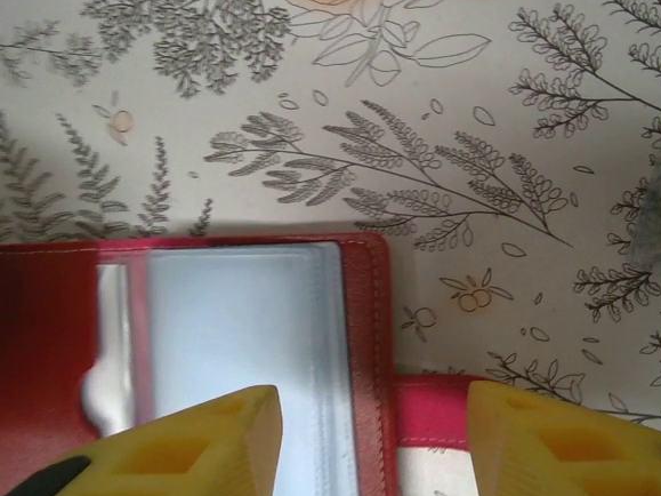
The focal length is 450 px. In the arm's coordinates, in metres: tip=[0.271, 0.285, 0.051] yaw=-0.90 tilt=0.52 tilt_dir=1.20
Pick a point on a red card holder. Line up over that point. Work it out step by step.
Red card holder: at (47, 279)
Going straight down, the gripper lands at: (407, 357)
Offset right in the image ≈ -0.119 m
Offset up in the image ≈ 0.023 m
Image right, in the arm's axes = (cos(yaw), sin(yaw)) = (cos(-0.90), sin(-0.90)) = (0.622, -0.783)
Image up, in the arm's axes = (-sin(yaw), cos(yaw)) = (0.783, 0.622)
Move = offset right × image right + offset up × image up = -0.119 × (0.622, -0.783) + 0.023 × (0.783, 0.622) = (-0.056, 0.107) m
Target = tip + move = (0.271, 0.285) + (-0.056, 0.107) = (0.215, 0.392) m
Length of the move = √((-0.056)² + 0.107²) = 0.121 m
Lined up before the move (within 0.02 m)? 0.121 ≥ 0.02, so no
